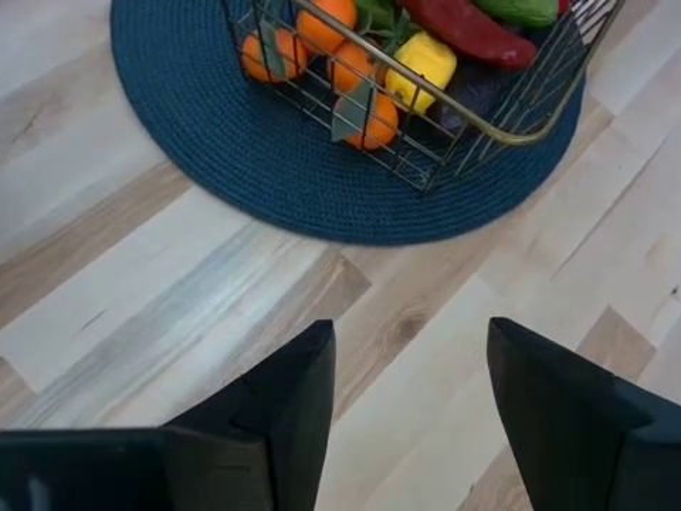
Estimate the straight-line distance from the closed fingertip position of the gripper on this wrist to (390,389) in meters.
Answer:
0.189

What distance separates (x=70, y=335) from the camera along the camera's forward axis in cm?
27.6

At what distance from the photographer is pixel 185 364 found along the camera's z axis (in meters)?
0.278

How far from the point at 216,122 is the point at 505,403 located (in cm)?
29.5

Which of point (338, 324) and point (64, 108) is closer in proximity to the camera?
point (338, 324)

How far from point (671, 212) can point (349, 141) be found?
0.883ft

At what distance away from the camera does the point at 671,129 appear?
38.3 cm

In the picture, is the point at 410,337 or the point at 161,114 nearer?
the point at 410,337

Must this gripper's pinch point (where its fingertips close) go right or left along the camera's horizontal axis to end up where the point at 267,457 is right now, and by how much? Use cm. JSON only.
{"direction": "left", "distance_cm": 2.6}

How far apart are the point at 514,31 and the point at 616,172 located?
0.141 m

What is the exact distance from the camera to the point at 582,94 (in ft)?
1.250

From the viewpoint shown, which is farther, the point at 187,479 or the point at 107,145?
the point at 107,145

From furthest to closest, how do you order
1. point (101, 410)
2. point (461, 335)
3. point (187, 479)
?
1. point (461, 335)
2. point (101, 410)
3. point (187, 479)

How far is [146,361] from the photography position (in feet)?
0.907

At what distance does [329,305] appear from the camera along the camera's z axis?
0.299 m

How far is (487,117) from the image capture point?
0.342 m

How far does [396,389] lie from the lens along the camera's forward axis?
0.286m

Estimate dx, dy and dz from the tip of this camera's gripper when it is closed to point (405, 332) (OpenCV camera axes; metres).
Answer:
(0.026, 0.031, 0.191)

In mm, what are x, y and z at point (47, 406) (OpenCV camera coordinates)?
(-163, 84, 263)

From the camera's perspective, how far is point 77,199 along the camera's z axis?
304 millimetres

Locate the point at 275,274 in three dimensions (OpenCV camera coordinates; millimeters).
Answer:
(-41, 13, 302)

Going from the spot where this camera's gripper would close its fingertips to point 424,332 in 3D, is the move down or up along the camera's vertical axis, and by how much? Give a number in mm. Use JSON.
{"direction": "down", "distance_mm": 31}

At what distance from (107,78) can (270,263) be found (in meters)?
0.179

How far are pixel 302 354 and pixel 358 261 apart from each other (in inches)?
8.94

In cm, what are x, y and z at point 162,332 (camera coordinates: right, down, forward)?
(-10.7, 4.7, 28.3)

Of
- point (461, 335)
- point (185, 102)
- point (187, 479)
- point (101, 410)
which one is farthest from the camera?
point (185, 102)
